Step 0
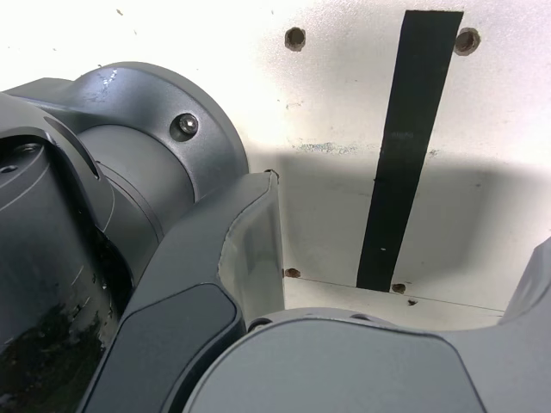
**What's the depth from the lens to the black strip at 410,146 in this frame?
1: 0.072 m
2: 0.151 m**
2: 0.151 m

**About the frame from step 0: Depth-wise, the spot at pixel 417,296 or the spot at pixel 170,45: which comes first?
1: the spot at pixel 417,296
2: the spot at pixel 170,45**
2: the spot at pixel 170,45

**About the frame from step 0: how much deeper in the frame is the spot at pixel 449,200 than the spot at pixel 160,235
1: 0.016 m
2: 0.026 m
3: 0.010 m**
2: 0.026 m

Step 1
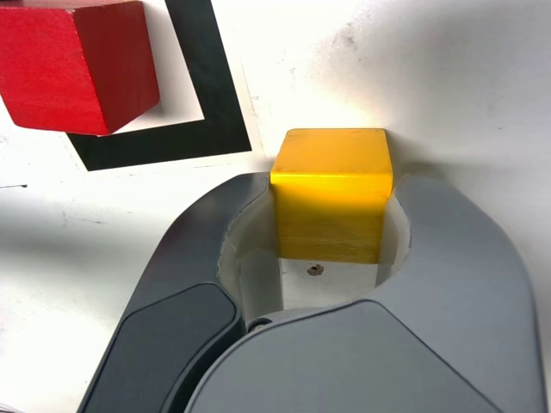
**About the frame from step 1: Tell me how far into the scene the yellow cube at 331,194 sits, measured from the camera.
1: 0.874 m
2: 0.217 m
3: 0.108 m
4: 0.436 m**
3: 0.108 m

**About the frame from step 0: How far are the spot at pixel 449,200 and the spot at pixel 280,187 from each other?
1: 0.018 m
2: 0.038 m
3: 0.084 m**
3: 0.084 m

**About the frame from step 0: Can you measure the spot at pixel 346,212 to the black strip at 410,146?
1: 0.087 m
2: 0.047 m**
2: 0.047 m

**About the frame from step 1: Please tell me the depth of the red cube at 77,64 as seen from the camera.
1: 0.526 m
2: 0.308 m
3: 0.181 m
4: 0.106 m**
4: 0.106 m

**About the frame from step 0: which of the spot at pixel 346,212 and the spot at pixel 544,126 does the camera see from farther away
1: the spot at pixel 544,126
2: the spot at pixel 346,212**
2: the spot at pixel 346,212

